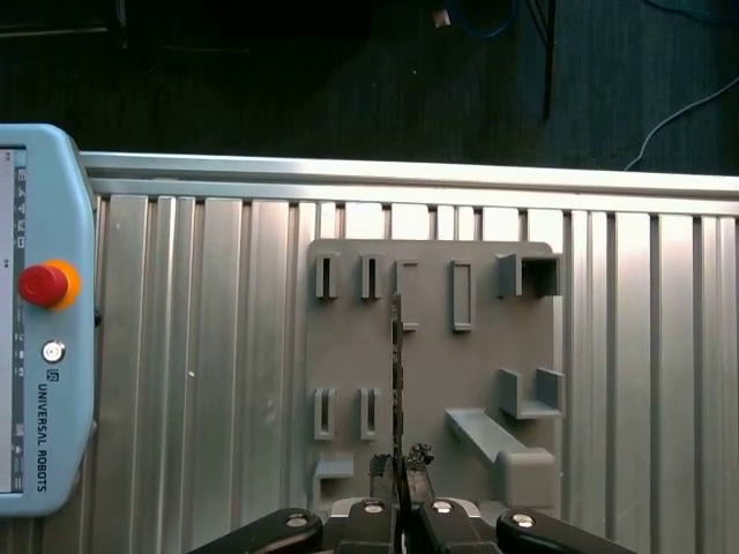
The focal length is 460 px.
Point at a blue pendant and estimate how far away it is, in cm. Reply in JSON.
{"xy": [45, 335], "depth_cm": 33.5}
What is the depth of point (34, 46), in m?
1.142
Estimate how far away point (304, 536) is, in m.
0.101
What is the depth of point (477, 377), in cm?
37.8
